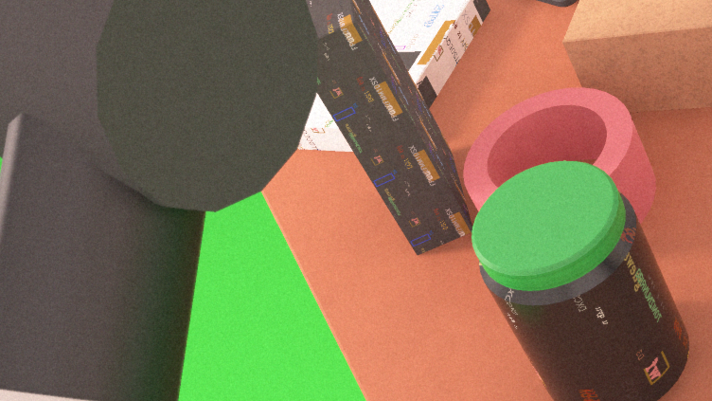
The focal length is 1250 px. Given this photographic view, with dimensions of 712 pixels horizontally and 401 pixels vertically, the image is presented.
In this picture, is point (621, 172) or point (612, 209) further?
point (621, 172)

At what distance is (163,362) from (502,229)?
38.7 centimetres

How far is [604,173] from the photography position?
60.9cm

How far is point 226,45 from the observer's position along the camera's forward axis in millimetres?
242

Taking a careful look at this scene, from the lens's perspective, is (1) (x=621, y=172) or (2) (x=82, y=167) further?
(1) (x=621, y=172)

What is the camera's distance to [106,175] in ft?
0.778

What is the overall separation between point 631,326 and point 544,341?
0.139ft

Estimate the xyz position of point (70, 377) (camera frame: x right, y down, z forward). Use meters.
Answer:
(-0.052, 0.033, 0.231)

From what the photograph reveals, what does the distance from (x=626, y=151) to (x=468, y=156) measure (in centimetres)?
10.5

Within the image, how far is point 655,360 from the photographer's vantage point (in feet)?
2.067

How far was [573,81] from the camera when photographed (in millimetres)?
868

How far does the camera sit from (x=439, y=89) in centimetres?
92.7

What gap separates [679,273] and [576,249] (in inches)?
5.86

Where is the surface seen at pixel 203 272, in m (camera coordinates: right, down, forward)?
(-0.276, 0.130, 2.262)

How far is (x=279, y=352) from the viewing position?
202.3cm

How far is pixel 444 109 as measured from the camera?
0.911 metres
